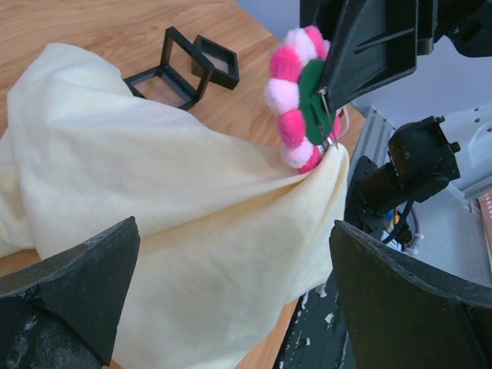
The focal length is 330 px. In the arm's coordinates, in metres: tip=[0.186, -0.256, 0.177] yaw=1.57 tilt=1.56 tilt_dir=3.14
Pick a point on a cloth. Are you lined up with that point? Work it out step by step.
Cloth: pixel (105, 157)
Spot straight below the gripper: (199, 261)
Error right in the image: about -0.061 m
Error up in the image: about 0.057 m
Image right, in the arm's axes = (cos(yaw), sin(yaw)) = (cos(1.57), sin(1.57)) = (0.001, 1.000)
Image up, in the arm's axes = (-sin(yaw), cos(yaw)) = (-1.000, 0.001)
Move = error right * image right + error up * image up = -0.061 * (0.001, 1.000) + 0.057 * (-1.000, 0.001) = (-0.057, -0.061) m
Target = tip + move = (0.186, -0.256) + (-0.057, -0.061) = (0.129, -0.317) m
Length of the move = sqrt((-0.057)^2 + (-0.061)^2) = 0.083 m
Lined up (within 0.02 m)? 0.083 >= 0.02, so no
